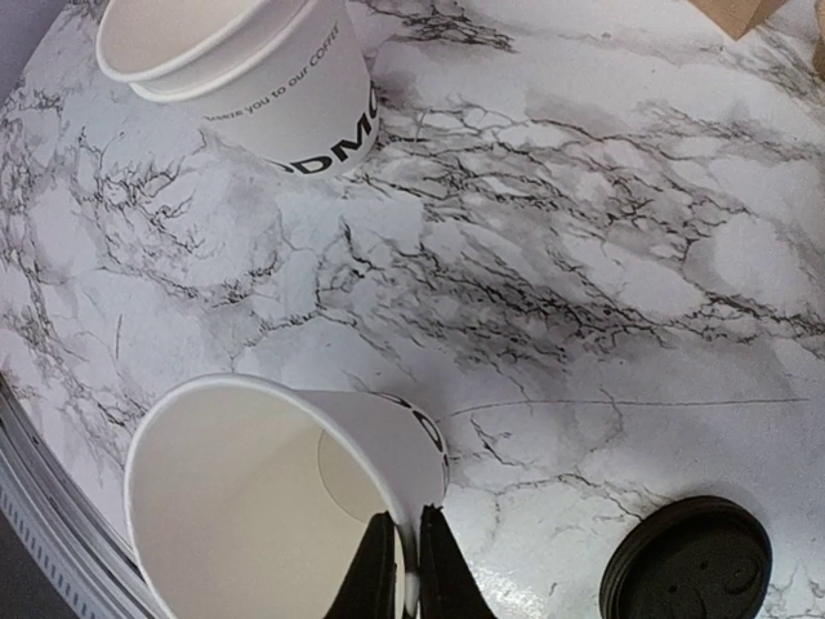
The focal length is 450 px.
To stack the lidless white cup at pixel (271,71) on top of the black lid at pixel (694,561), which way across the picture must the lidless white cup at pixel (271,71) be moved, right or left?
A. right
B. left
Answer: A
If the image were wrongly displayed as its mirror image, which way would one look from the lidless white cup at pixel (271,71) to find the black lid at pixel (694,561), left or right?
A. left
B. right
Answer: A
Reading the picture downward from its upper edge, which comes last, the black lid at pixel (694,561) or the lidless white cup at pixel (271,71)?
A. the black lid
B. the lidless white cup
Answer: A
